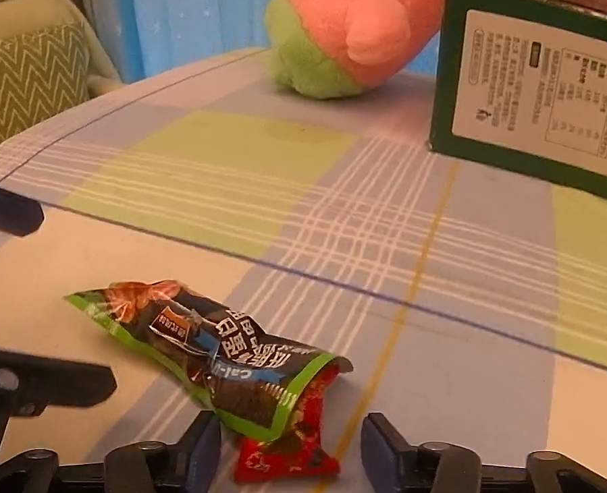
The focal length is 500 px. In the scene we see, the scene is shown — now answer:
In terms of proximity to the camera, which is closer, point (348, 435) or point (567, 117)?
point (348, 435)

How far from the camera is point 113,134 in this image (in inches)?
15.01

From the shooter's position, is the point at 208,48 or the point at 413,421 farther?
the point at 208,48

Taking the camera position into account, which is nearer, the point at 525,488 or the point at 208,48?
the point at 525,488

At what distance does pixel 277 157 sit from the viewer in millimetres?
339

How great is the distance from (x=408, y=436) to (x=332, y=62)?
327 mm

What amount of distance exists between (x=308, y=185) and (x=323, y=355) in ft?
0.546

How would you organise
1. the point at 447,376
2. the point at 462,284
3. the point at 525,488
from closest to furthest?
the point at 525,488, the point at 447,376, the point at 462,284

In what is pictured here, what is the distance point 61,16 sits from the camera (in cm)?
106.3

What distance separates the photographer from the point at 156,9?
43.07 inches

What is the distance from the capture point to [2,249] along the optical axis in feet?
0.829

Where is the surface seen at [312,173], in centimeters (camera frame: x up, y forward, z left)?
(4.6, 31.9, -0.6)

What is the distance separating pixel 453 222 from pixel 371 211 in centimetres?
4.6

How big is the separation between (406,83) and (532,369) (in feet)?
1.254

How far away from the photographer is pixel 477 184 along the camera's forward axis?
31.7 cm

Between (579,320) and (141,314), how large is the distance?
193 mm

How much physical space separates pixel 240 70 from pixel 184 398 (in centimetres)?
44.5

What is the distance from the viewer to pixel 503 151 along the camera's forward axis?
0.334m

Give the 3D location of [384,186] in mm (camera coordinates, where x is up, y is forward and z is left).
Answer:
(37, 306, -49)

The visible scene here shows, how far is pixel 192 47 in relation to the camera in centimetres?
109.2

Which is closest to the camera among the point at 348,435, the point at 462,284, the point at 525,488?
the point at 525,488

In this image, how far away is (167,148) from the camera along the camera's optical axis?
13.99 inches

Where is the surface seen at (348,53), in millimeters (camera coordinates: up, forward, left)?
(150, 371, -35)
